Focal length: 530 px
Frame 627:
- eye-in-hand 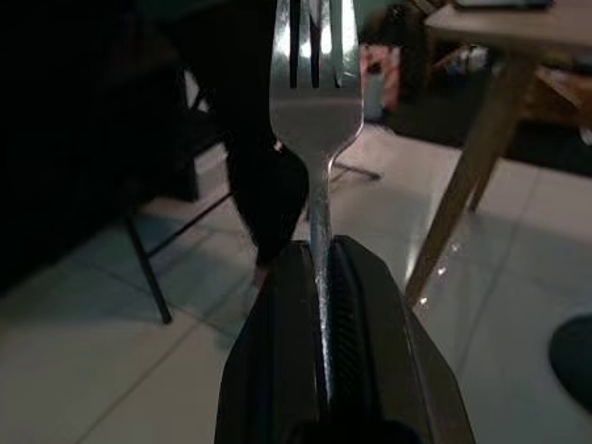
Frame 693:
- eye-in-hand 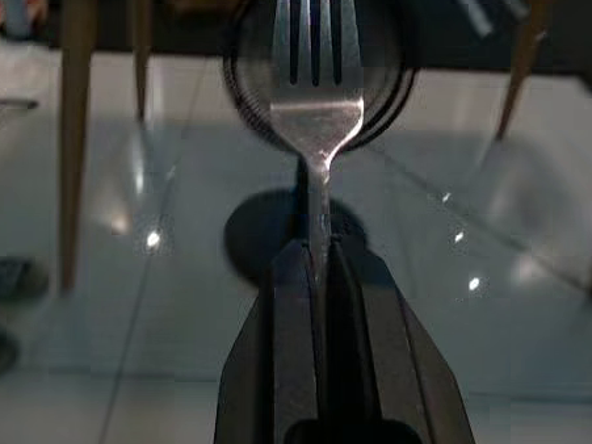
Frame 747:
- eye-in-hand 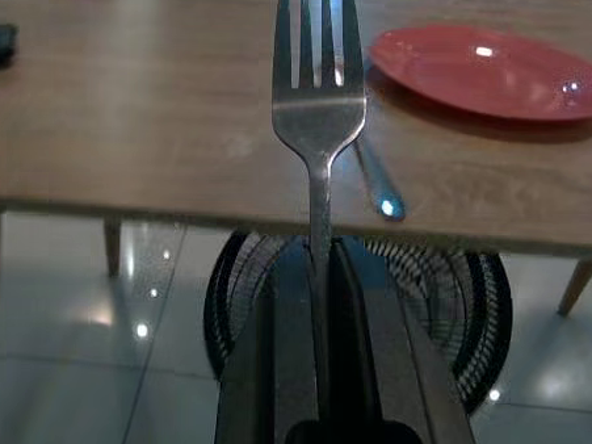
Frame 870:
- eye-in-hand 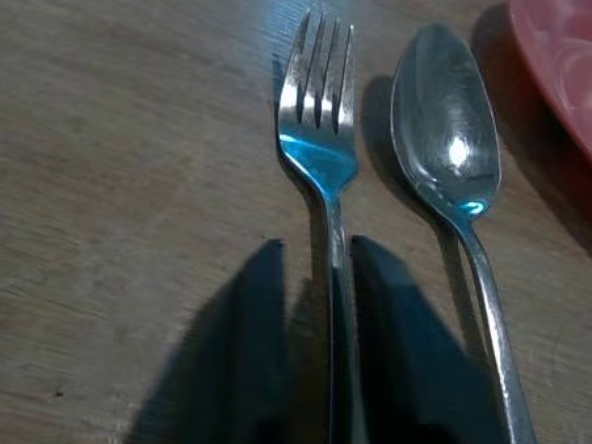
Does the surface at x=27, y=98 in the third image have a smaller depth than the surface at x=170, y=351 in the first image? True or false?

True.

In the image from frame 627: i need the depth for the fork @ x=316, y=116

About 0.125 m.

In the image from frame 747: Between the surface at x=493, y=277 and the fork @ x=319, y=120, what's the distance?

About 0.510 m.

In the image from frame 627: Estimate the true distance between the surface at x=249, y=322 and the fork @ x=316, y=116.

About 0.059 m.

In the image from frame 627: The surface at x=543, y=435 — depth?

About 0.974 m.

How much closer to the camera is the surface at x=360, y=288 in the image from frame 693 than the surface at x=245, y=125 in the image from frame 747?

0.279 m.

